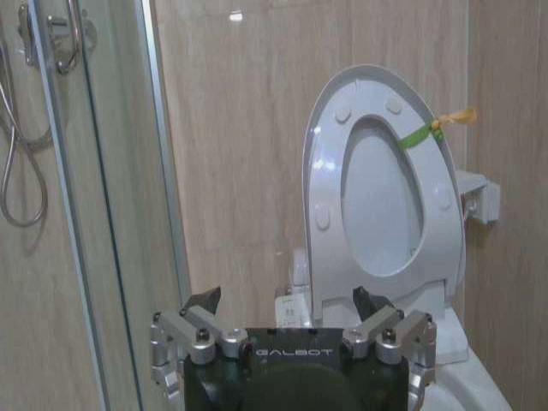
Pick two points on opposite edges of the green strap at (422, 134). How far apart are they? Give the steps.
Physical size ≈ 9.8 cm
Endpoints: (401, 139), (442, 131)
Apparent size = sqrt((442 - 401)^2 + (139 - 131)^2) = 42 px
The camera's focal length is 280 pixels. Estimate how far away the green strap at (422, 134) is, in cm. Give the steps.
Depth = focal length * physical size / apparent size = 280 * 9.8 / 42 = 65.3 cm
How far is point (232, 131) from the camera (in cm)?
96.2
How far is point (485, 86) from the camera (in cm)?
91.0
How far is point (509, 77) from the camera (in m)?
0.826
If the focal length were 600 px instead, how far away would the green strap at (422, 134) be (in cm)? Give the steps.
Depth = focal length * physical size / apparent size = 600 * 9.8 / 42 = 140.0 cm
